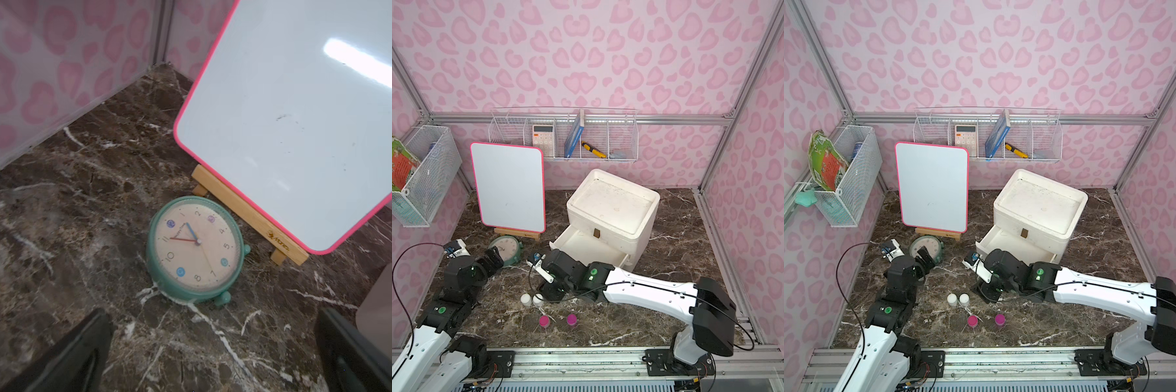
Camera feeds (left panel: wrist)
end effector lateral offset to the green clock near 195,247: 23 mm left
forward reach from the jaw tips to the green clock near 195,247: 153 mm
